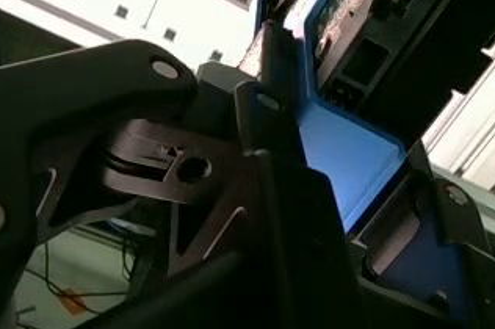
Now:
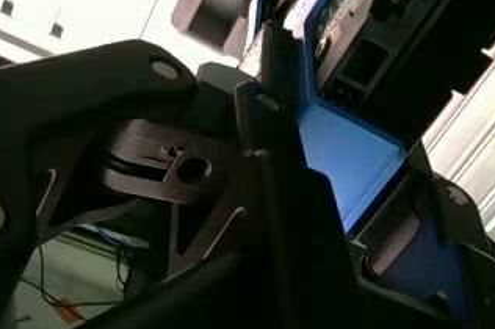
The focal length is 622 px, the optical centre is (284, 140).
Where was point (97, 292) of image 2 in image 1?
[103, 282]
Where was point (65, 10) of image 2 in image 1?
out of view
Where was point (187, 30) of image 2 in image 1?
out of view
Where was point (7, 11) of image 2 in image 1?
out of view
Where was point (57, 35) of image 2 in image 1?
out of view
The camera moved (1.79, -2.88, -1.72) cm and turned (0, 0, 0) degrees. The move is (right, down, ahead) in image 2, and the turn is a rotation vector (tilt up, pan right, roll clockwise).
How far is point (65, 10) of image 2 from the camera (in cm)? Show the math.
Same point in image 1: out of view, so can't triangulate
Depth by eye ≈ 47.4 cm
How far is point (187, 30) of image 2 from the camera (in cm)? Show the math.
Same point in image 1: out of view, so can't triangulate
Depth by eye ≈ 44.7 cm
